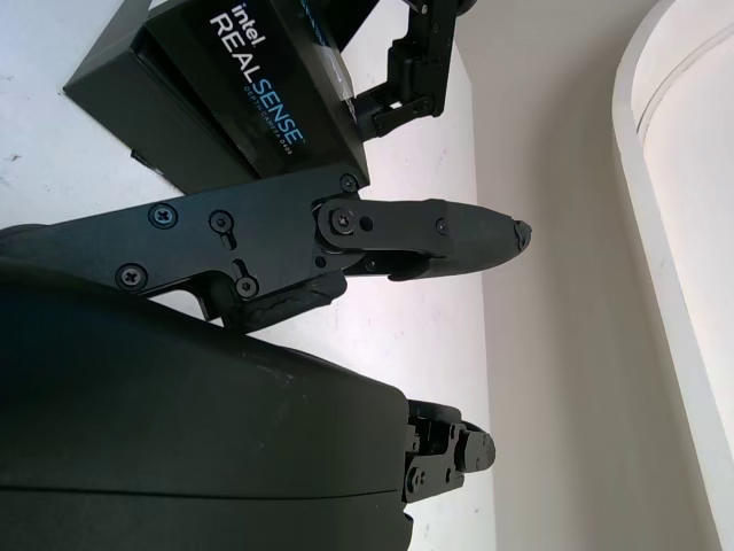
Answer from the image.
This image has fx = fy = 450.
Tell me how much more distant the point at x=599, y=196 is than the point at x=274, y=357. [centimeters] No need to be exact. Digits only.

63

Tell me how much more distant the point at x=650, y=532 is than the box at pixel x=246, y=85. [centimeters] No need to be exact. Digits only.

34

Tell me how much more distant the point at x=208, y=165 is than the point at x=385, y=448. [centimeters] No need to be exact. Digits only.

9

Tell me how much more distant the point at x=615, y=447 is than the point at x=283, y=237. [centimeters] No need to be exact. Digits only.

46

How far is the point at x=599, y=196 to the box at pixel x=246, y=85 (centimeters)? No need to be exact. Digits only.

67

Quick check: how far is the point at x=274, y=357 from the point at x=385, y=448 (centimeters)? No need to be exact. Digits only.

3

